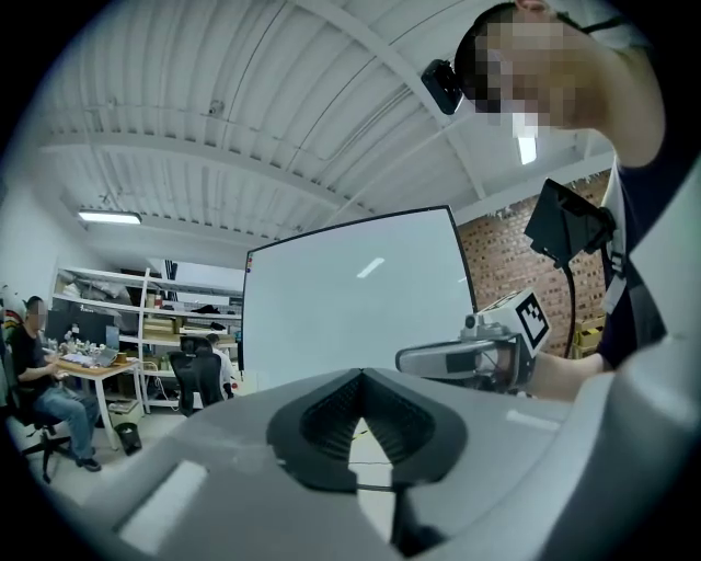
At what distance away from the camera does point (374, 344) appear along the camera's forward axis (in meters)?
0.63

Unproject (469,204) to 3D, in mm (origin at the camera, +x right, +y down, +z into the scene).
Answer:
(1764, -1250, 2120)

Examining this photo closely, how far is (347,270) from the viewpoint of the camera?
737 millimetres

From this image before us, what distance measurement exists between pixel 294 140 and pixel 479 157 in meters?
1.96

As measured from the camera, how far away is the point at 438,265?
2.077ft

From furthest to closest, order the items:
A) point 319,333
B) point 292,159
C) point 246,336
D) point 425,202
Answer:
point 425,202 > point 292,159 > point 246,336 > point 319,333

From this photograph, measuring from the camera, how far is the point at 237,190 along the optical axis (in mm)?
1643

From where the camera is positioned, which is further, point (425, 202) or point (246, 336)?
point (425, 202)

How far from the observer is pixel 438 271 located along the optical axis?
2.062ft

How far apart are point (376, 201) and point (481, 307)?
1989mm

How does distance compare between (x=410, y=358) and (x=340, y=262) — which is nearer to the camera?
(x=410, y=358)

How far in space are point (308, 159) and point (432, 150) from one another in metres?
1.32

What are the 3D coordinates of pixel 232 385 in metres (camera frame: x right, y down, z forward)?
(-0.613, 0.503, 0.637)

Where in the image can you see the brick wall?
(498,270)

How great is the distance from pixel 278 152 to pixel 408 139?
51.08 inches

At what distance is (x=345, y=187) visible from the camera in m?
1.92

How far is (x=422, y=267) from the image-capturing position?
2.132 feet

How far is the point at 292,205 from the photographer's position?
2.09 meters
